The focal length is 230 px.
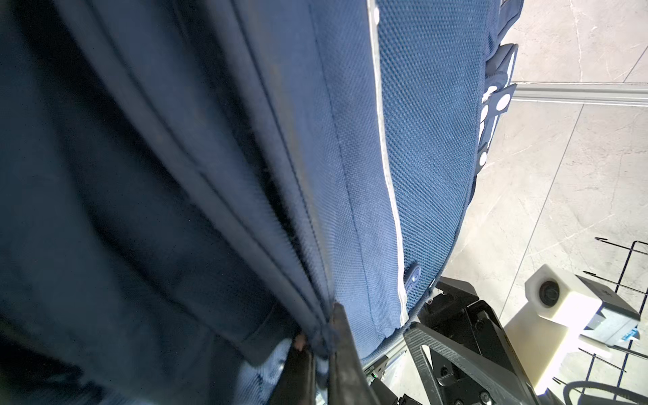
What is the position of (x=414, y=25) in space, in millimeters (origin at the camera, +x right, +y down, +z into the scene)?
(34, -59, 84)

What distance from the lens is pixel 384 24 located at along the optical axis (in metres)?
0.07

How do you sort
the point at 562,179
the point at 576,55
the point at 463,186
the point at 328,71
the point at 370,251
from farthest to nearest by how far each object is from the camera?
the point at 562,179 → the point at 576,55 → the point at 463,186 → the point at 370,251 → the point at 328,71

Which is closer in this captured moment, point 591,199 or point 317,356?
point 317,356

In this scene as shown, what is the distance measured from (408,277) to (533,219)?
0.69m

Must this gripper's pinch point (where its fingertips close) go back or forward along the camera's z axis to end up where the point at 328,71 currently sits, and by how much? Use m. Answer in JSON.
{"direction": "back", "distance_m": 0.028}

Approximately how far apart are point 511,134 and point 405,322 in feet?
2.46

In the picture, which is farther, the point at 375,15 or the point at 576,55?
the point at 576,55

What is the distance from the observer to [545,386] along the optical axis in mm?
159

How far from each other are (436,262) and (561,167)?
68.6cm

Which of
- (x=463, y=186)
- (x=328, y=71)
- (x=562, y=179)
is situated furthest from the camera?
(x=562, y=179)

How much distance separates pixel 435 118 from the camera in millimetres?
122

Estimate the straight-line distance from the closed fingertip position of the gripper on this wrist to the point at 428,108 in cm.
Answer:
10.8

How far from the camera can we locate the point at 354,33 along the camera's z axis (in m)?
0.07

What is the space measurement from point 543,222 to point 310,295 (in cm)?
77.2

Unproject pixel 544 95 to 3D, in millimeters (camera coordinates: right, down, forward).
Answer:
(606, -254, 620)

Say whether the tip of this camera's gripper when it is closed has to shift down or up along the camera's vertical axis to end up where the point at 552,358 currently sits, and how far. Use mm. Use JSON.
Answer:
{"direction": "down", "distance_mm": 58}

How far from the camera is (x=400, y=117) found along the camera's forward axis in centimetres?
9.8

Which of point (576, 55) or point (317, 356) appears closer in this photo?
point (317, 356)

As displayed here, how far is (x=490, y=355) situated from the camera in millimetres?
170

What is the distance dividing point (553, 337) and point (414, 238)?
0.436ft

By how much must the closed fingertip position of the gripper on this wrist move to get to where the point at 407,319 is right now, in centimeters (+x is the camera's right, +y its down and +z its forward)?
(6.0, 3.1, 6.5)

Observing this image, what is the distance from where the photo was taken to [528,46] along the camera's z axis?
52.9 cm

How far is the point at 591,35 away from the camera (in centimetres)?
46.0

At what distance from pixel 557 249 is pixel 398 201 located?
2.368 feet

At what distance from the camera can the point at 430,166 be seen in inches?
5.17

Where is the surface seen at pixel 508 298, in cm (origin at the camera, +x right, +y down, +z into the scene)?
(49.9, 26.3, 61.0)
